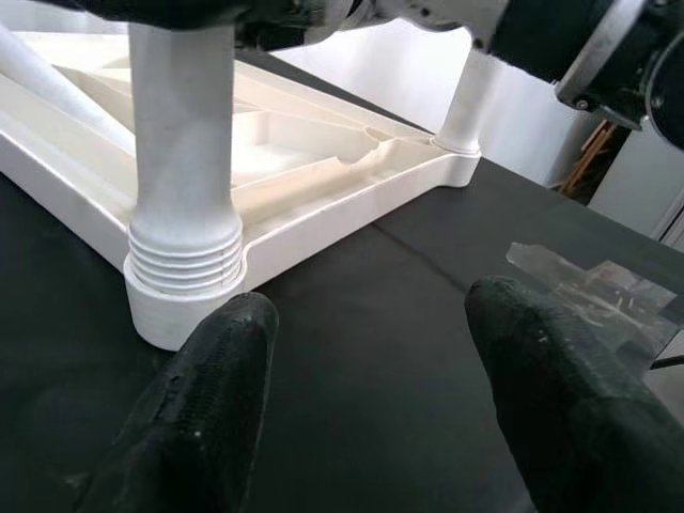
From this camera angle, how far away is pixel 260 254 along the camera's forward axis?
0.237 metres

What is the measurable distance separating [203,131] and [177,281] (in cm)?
6.6

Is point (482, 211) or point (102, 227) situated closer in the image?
point (102, 227)

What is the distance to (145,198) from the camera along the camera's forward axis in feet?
0.593

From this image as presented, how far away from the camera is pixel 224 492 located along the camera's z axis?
0.063m

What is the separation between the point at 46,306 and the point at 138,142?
0.367ft

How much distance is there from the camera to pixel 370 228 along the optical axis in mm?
372

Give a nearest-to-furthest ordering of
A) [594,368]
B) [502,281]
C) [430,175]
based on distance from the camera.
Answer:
[594,368] → [502,281] → [430,175]

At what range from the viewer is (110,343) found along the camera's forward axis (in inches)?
8.39

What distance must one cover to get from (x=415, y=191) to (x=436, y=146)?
0.262 feet

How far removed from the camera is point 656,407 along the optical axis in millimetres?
62

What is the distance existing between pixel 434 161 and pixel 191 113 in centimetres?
29.2

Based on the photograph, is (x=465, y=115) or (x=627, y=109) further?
(x=465, y=115)

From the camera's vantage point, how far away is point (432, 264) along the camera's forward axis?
350mm

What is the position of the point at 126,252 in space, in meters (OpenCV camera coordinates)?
(-0.117, -0.002, 0.227)

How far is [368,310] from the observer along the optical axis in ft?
0.930

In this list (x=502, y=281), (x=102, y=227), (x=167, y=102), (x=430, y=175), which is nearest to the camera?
(x=502, y=281)

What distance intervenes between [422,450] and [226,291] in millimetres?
120

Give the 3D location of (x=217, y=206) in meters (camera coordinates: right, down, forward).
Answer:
(-0.057, -0.021, 0.190)

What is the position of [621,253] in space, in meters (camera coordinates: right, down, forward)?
(0.288, -0.002, 0.457)

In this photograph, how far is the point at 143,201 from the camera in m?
0.183

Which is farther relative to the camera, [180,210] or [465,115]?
[465,115]

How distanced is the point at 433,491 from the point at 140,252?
0.540 ft
